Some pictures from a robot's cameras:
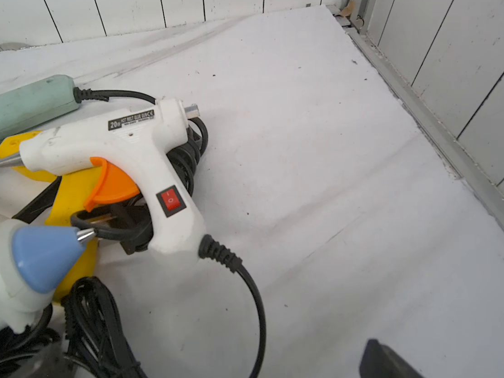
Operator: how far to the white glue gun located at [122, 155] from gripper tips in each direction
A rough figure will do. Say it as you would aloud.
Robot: Left six centimetres, up two centimetres, forward ten centimetres.
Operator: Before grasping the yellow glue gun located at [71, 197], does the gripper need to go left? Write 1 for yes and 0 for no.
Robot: 1
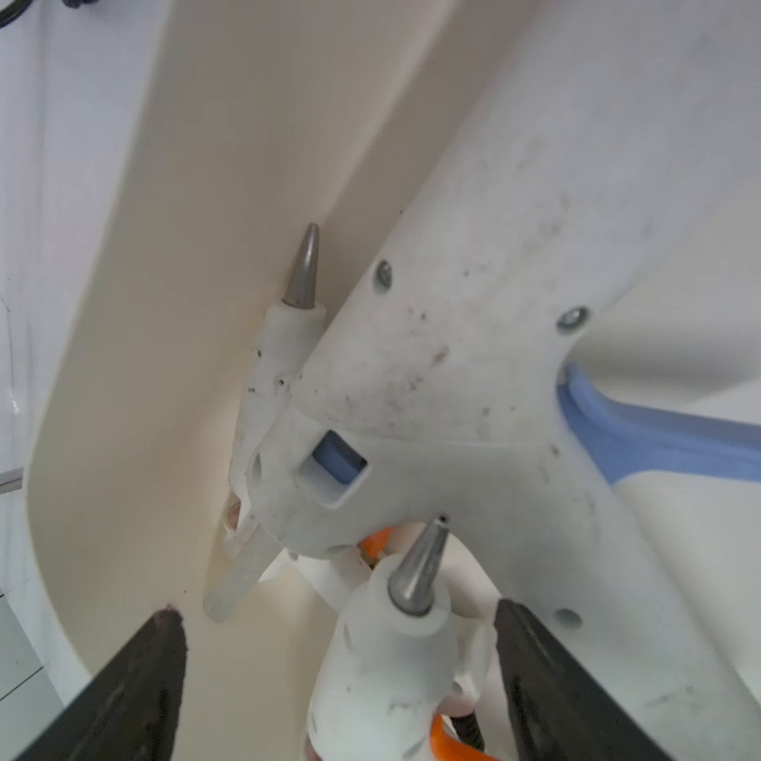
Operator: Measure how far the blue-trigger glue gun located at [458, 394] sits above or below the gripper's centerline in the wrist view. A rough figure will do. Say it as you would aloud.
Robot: Up five centimetres.
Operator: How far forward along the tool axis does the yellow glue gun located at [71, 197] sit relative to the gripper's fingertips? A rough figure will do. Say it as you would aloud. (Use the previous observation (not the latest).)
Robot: Ten centimetres.
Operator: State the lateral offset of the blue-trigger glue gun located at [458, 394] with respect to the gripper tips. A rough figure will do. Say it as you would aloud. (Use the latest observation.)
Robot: Right two centimetres.
